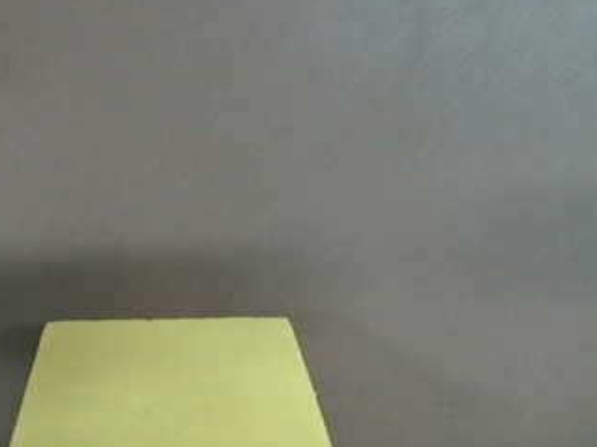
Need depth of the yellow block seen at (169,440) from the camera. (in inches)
5.0 in
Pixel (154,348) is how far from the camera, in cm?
15.5 cm
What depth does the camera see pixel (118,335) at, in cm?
15.9 cm
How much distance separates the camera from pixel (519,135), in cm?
20.0 cm
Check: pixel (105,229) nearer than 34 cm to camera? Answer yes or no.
yes
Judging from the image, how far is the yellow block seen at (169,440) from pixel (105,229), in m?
0.087 m
